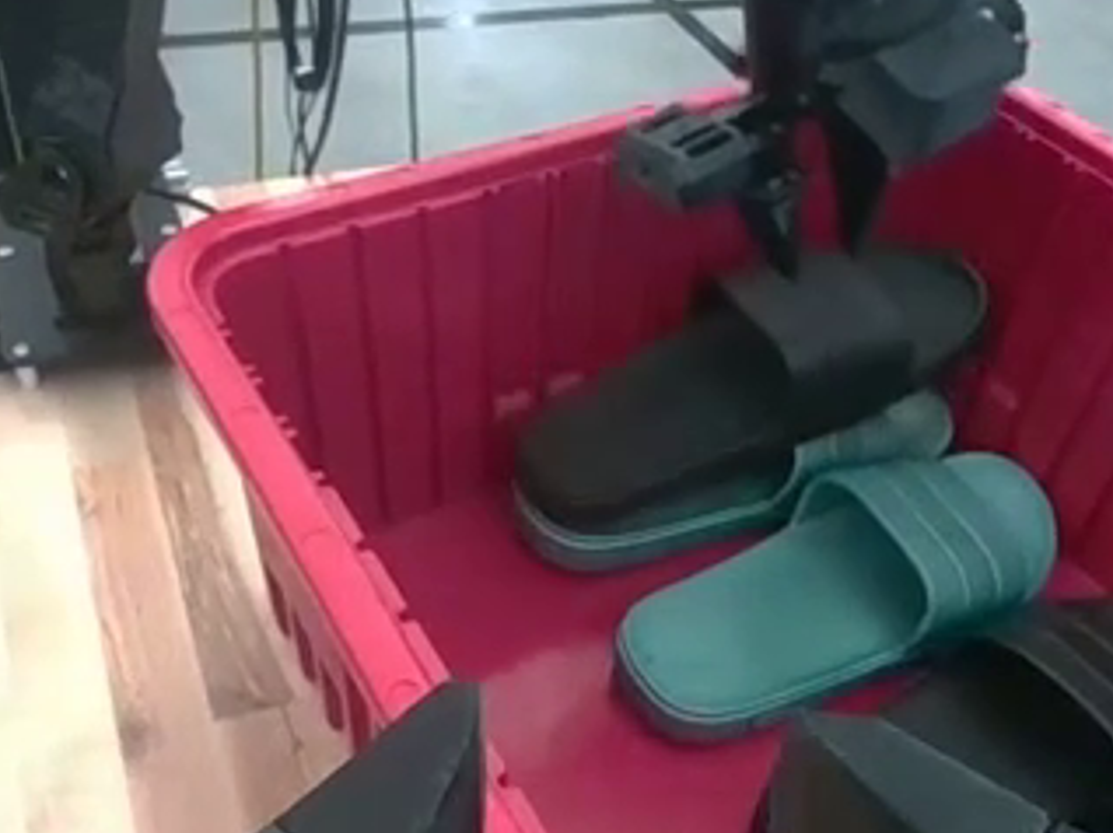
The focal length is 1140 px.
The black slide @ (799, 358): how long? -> 25.9 cm
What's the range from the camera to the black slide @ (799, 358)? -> 54.5 cm
